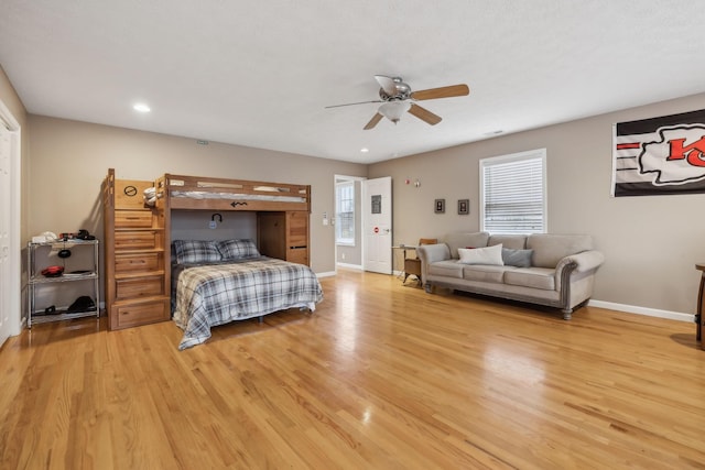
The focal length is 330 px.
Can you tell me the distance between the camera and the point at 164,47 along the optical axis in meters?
2.57

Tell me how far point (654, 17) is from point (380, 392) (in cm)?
314

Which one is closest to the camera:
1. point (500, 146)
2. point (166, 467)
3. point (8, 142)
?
point (166, 467)

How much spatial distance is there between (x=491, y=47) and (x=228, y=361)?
3327 mm

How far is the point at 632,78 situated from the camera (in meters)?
3.18

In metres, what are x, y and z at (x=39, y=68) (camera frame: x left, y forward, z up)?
(2.75, 2.89, 1.46)

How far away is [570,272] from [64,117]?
6443mm

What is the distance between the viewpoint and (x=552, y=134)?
184 inches

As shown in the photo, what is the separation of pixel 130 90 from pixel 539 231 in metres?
5.50

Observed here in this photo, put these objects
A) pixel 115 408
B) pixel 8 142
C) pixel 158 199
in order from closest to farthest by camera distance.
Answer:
1. pixel 115 408
2. pixel 8 142
3. pixel 158 199

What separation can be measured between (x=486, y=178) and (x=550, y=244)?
1.55 meters

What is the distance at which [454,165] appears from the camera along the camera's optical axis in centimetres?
595

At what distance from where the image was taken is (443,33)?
2400mm

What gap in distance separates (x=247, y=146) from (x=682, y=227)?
242 inches

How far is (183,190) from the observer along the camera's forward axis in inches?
157

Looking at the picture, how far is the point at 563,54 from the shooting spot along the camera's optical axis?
8.89 ft

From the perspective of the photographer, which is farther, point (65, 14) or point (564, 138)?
point (564, 138)

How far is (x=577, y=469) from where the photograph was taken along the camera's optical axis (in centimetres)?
153

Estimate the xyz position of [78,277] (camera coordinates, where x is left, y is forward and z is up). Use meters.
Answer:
(3.17, 3.81, -0.50)

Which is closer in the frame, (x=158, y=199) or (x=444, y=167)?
(x=158, y=199)

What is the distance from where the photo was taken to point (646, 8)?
2127mm

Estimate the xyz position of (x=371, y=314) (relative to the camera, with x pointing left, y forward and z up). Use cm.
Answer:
(-24, 413, -100)

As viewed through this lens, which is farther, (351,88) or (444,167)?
(444,167)
